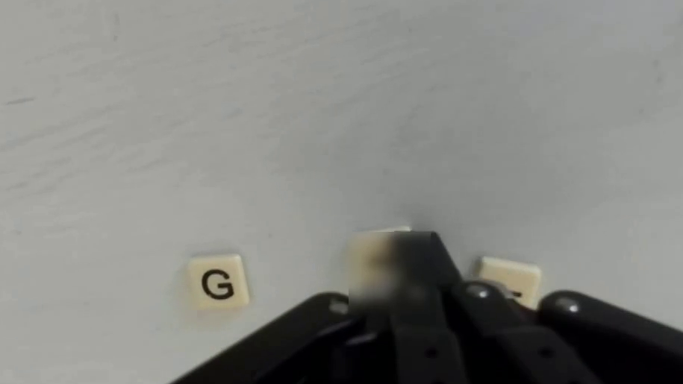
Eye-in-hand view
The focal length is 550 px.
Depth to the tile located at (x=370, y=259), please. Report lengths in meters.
roughly 0.177 meters
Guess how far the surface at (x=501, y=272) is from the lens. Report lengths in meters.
roughly 0.174 meters
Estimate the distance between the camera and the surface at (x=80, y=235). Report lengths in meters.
roughly 0.182 meters
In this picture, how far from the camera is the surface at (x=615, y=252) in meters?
roughly 0.170 meters
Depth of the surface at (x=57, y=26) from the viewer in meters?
roughly 0.158 meters
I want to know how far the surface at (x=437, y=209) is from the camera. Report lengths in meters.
roughly 0.169 meters
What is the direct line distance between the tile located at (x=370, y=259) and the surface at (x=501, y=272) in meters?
roughly 0.041 meters
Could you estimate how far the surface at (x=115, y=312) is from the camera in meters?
roughly 0.192 meters
